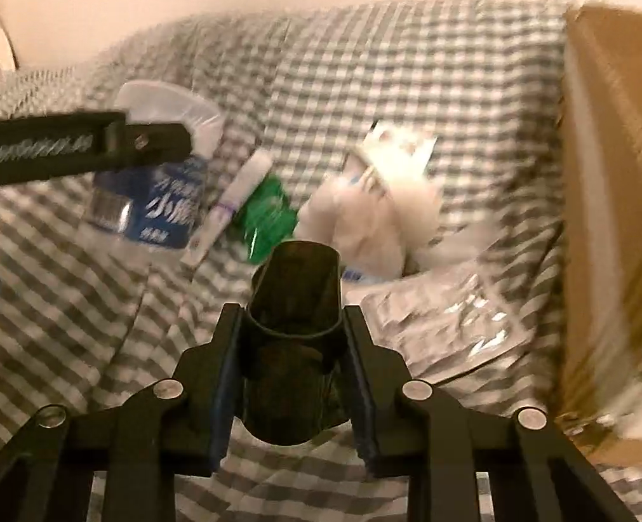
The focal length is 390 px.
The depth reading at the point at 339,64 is 35.2cm.
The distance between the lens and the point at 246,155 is 34.7cm.
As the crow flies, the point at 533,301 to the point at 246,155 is 27.0cm.
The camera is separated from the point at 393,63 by 33.6cm.
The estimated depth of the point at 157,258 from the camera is 18.1cm.
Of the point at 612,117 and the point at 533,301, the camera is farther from the point at 533,301.
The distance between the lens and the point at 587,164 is 15.7cm.
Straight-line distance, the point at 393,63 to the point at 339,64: 5.4cm.
